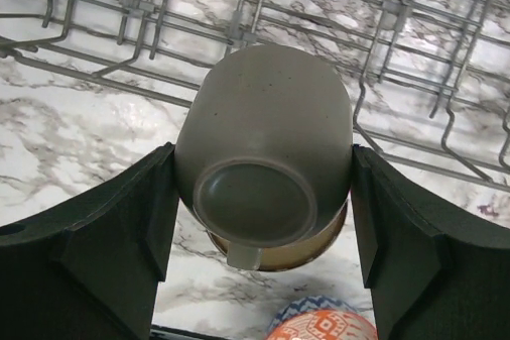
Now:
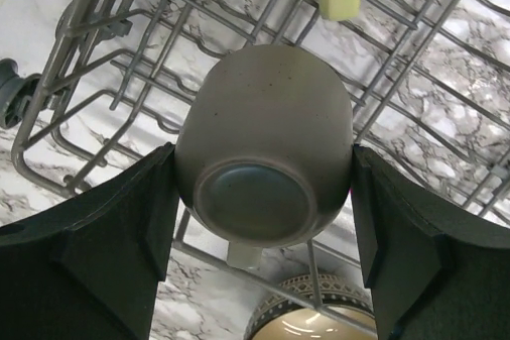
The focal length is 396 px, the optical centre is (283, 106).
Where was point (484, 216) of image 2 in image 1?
[396, 57]
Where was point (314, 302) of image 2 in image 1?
hidden
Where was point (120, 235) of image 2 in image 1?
on the gripper
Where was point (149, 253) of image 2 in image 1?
on the gripper
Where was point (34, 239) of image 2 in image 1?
on the gripper
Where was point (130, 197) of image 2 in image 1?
on the gripper
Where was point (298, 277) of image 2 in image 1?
hidden
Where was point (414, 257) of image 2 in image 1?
on the gripper
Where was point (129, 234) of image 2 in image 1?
on the gripper
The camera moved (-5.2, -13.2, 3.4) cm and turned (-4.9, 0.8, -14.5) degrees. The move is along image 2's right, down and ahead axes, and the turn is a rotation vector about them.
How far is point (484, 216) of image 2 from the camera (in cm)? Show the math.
Match in image 1: (396, 57)
Lens distortion: small
With the camera's turn undone = (396, 57) rotated by (4.9, -0.8, 14.5) degrees = (404, 52)
Shift in y = 52 - 216 = -164 px
Pixels from centre = 52 - 106 = -54 px
Depth = (focal length * move down - pixels from centre * move ahead) / shift = (396 * (-13.2) - (-54) * 3.4) / (-164) = (-5227.2 - (-183.6)) / (-164) = -5043.6 / (-164) = 30.8 cm
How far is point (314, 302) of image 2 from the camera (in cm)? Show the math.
Match in image 1: hidden, so can't triangulate
Estimated depth ≈ 21.4 cm
